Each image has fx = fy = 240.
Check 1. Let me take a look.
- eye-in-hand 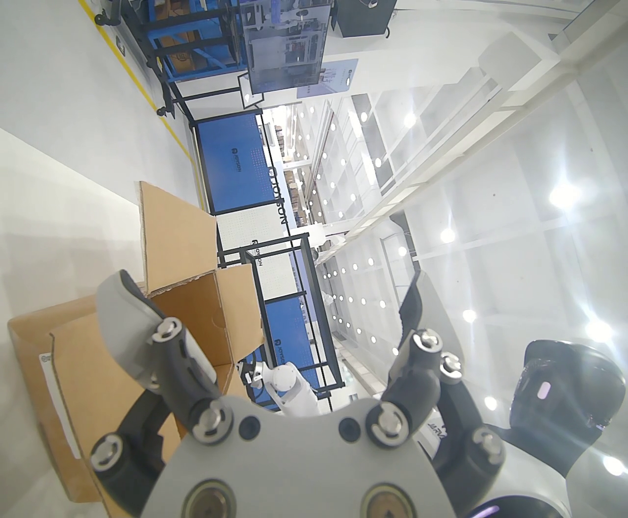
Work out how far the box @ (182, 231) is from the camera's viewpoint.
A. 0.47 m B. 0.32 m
B
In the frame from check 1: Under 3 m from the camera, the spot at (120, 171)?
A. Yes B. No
A
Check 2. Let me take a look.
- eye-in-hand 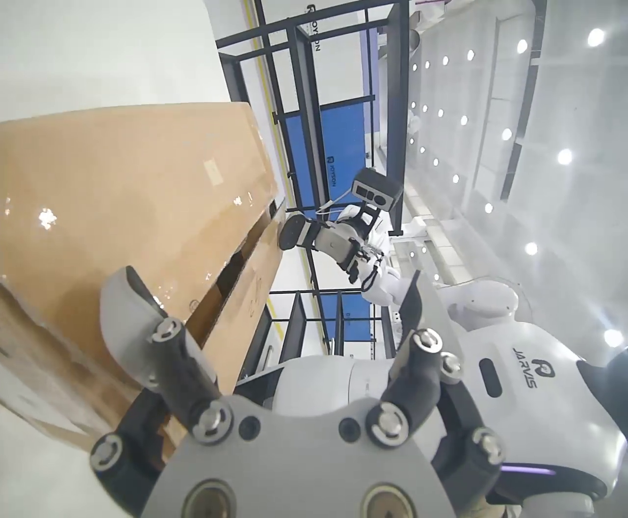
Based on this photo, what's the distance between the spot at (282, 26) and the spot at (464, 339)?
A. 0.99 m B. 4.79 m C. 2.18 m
A
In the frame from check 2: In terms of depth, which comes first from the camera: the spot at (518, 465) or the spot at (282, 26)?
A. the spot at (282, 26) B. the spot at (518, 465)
B
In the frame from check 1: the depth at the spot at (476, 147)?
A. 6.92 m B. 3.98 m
B
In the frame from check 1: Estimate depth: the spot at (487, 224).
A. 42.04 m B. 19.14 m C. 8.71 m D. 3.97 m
D
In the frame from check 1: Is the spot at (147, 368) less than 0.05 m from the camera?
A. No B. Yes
A
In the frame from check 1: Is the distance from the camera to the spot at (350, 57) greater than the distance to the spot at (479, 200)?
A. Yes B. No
B
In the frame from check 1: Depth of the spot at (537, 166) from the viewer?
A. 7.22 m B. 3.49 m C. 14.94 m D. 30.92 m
B
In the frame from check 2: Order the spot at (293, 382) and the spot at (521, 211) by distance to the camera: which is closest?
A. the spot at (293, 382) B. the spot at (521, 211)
A
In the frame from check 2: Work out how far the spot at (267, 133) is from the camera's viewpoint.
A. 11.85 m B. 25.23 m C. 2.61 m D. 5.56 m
C
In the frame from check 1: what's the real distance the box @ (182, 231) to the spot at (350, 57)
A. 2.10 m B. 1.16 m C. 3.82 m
C
